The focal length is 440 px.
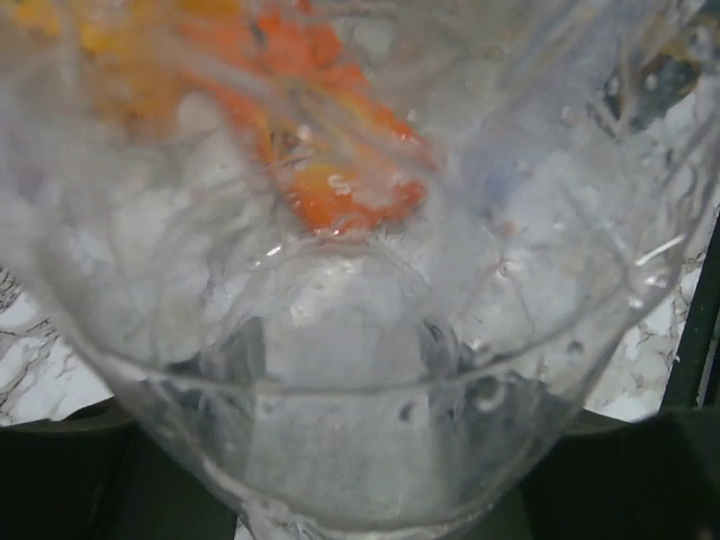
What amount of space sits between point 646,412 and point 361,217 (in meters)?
0.237

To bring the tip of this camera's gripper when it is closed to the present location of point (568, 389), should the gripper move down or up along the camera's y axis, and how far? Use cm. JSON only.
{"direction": "down", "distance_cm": 5.7}

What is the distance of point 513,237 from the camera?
0.318 m

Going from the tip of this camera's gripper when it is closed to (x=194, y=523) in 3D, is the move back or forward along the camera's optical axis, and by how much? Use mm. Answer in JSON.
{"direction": "back", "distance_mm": 64}

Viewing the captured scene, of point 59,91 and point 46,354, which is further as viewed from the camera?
point 59,91

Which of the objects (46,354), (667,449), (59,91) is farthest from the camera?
(59,91)

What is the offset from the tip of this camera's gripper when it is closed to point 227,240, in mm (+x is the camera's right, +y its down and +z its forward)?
(-78, -41, 127)

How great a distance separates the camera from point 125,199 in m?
0.272

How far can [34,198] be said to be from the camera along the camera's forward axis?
0.260 metres

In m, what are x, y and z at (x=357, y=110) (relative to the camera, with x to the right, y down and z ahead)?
(-0.004, -0.116, 0.309)

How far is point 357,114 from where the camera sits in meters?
0.308

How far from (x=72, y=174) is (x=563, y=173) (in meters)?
0.346

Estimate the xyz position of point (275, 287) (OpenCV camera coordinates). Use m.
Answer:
(-0.054, 0.007, 0.272)

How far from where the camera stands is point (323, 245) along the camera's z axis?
28.6cm

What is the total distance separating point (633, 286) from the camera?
1.091 ft

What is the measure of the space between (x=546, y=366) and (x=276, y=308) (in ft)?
0.593

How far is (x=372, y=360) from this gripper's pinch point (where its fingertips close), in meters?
0.127

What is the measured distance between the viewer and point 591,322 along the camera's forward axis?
0.311m

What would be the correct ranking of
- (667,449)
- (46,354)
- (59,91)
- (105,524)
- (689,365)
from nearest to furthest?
(667,449)
(105,524)
(46,354)
(59,91)
(689,365)

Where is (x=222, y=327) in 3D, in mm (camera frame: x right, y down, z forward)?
(-83, 31, 258)

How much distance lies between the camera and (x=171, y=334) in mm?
251

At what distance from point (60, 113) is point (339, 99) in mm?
176

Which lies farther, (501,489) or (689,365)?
(689,365)

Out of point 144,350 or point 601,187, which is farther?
point 601,187

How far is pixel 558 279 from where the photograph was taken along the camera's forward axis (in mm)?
314

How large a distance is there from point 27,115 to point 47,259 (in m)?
0.088

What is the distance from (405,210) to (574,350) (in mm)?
150
